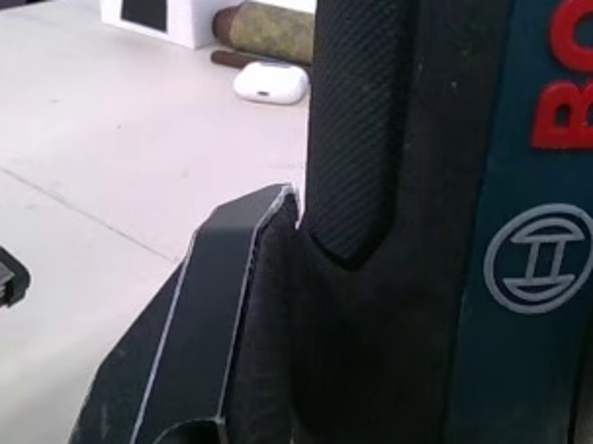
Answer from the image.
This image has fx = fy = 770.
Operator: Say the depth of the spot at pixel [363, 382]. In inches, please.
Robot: 3 in
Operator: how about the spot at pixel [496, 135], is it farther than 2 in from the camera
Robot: Yep
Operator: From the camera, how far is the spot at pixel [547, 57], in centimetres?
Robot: 6 cm
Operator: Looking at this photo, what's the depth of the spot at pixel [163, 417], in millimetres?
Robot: 62 mm
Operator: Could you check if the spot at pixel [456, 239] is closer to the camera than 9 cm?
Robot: Yep
